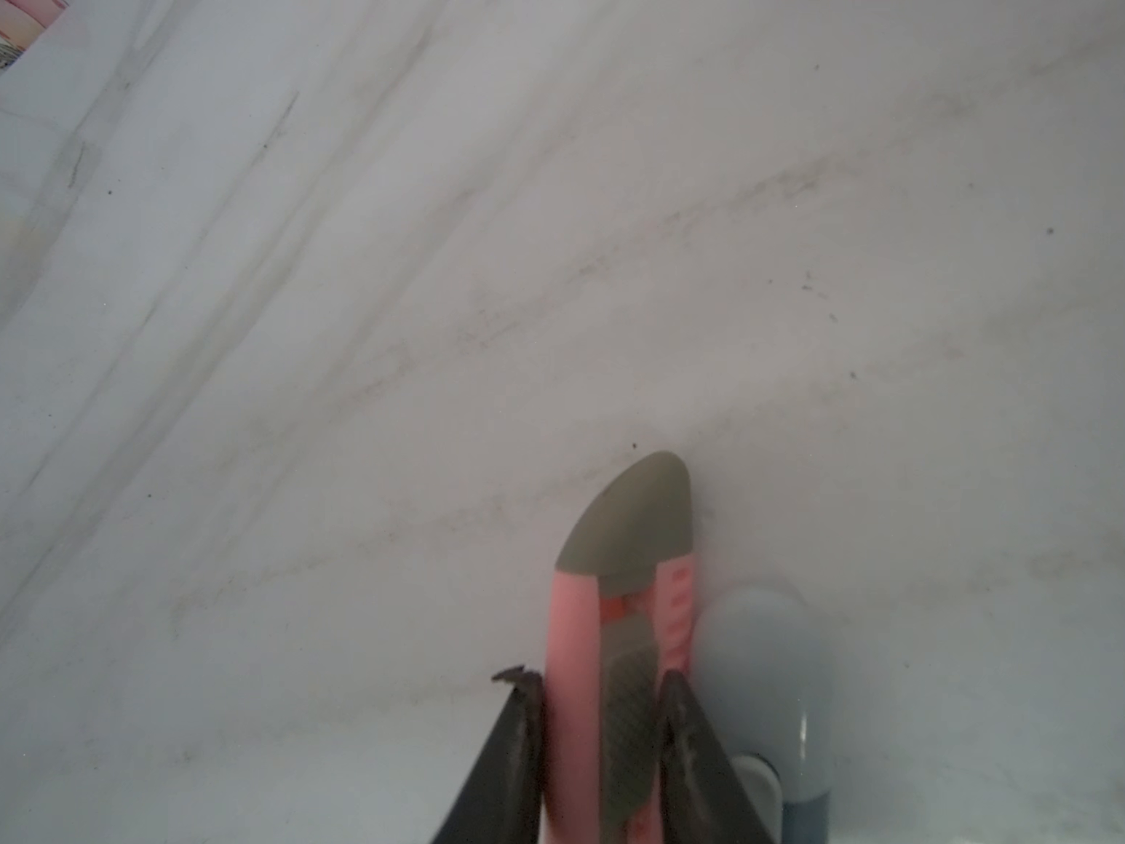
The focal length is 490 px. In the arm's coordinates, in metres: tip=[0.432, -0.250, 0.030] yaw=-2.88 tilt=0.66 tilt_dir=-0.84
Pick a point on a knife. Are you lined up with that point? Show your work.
Knife: at (623, 605)
Going straight down, the gripper lands at: (604, 702)
Offset right in the picture ≈ 0.006 m
Offset up in the picture ≈ 0.018 m
Picture right, in the arm's axes = (cos(yaw), sin(yaw)) = (cos(-2.88), sin(-2.88)) = (-0.966, -0.259)
Picture up, in the arm's axes = (-sin(yaw), cos(yaw)) = (0.259, -0.966)
Move = offset right × picture right + offset up × picture up = 0.006 × (-0.966, -0.259) + 0.018 × (0.259, -0.966) = (-0.001, -0.019) m
Goal = tip + move = (0.432, -0.250) + (-0.001, -0.019) = (0.431, -0.269) m
Distance to move = √((-0.001)² + (-0.019)²) = 0.019 m
Lined up (within 0.02 m)? 0.019 < 0.02, so yes
